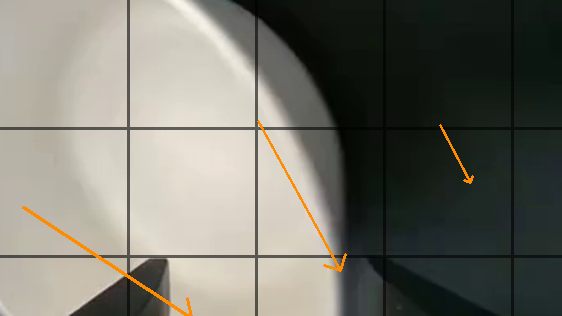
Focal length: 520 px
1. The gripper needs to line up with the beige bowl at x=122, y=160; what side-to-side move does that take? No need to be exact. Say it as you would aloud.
two inches left
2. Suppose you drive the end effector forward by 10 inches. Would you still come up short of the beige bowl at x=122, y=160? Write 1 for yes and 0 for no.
0
